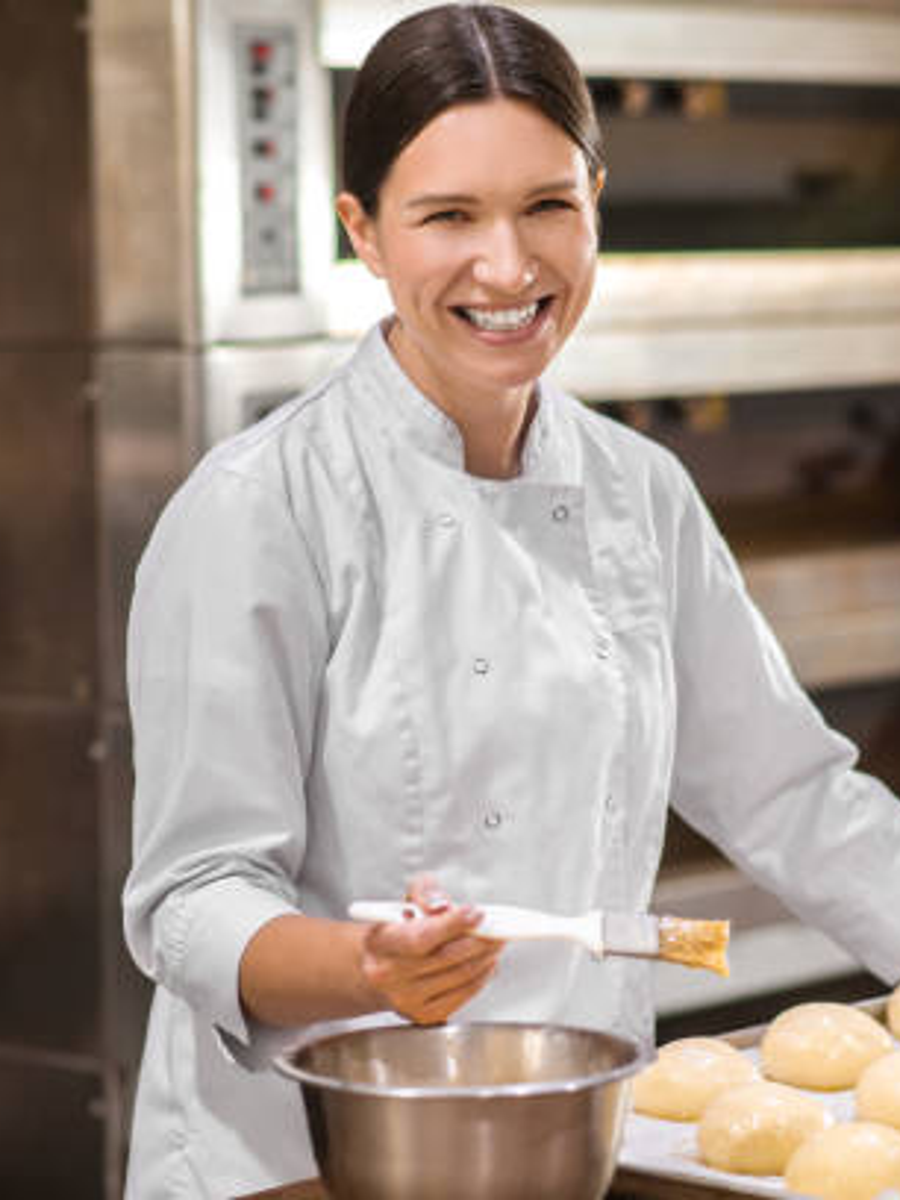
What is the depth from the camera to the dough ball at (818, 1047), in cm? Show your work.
Opposite edges: (759, 1047), (893, 1047)
Real size parallel to the image plane ≈ 8.6 cm
Size in the image = 893 - 759 = 134 px
Focal length ≈ 3810 px
Depth = focal length × real size / size in the image = 3810 × 8.6 / 134 = 244.5 cm
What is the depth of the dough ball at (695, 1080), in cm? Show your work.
Opposite edges: (636, 1113), (733, 1045)
Real size parallel to the image plane ≈ 7.3 cm
Size in the image = √((733 - 636)² + (1113 - 1045)²) = 118 px
Depth = focal length × real size / size in the image = 3810 × 7.3 / 118 = 235.7 cm
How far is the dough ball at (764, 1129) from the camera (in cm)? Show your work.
Opposite edges: (699, 1121), (832, 1121)
Real size parallel to the image plane ≈ 7.9 cm
Size in the image = 832 - 699 = 133 px
Depth = focal length × real size / size in the image = 3810 × 7.9 / 133 = 226.3 cm
